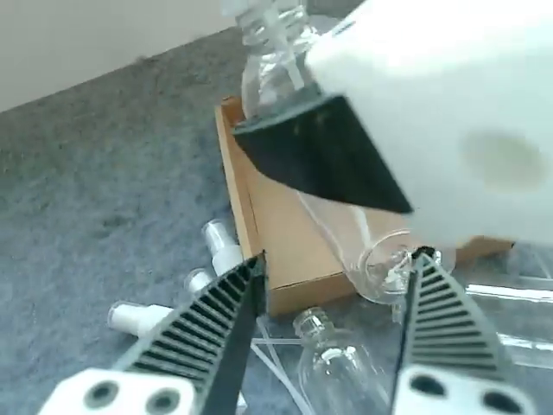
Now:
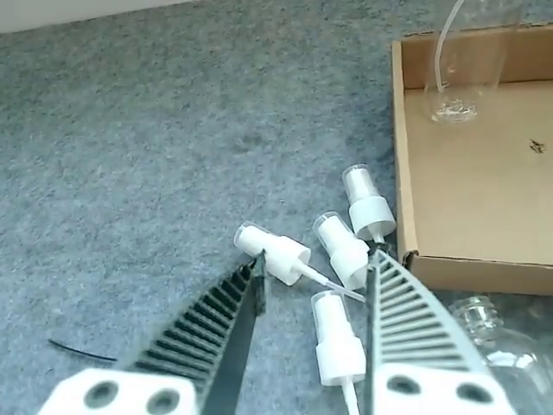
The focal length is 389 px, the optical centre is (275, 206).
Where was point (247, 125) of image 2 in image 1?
[106, 209]
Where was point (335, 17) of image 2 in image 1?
[169, 89]
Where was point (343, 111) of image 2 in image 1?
[189, 174]
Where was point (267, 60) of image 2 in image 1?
[114, 142]
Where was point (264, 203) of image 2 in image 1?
[134, 278]
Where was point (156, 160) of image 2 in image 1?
[24, 267]
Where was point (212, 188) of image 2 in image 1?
[83, 279]
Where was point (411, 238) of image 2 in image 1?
hidden
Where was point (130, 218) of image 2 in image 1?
[7, 332]
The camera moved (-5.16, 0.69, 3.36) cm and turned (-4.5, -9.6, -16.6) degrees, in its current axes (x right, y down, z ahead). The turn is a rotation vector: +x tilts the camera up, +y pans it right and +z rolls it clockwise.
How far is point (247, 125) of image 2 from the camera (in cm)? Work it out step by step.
In image 1: (106, 209)
Lens distortion: small
Without the rotation = (106, 209) rotated by (4.5, 9.6, 16.6) degrees = (187, 142)
Disparity in x = 187 - 247 = -60 px
Pixels from centre = 187 - 275 = -88 px
Depth = (focal length × move right - pixels from centre × move ahead) / disparity = (389 × (-5.16) - (-88) × 3.36) / (-60) = (-2007.24 - (-295.68)) / (-60) = -1711.56 / (-60) = 28.5 cm
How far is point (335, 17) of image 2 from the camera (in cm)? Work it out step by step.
In image 1: (169, 89)
Lens distortion: small
Without the rotation = (169, 89) rotated by (4.5, 9.6, 16.6) degrees = (276, 42)
Disparity in x = 276 - 335 = -59 px
Pixels from centre = 276 - 275 = 1 px
Depth = (focal length × move right - pixels from centre × move ahead) / disparity = (389 × (-5.16) - 1 × 3.36) / (-59) = (-2007.24 - 3.36) / (-59) = -2010.6 / (-59) = 34.1 cm
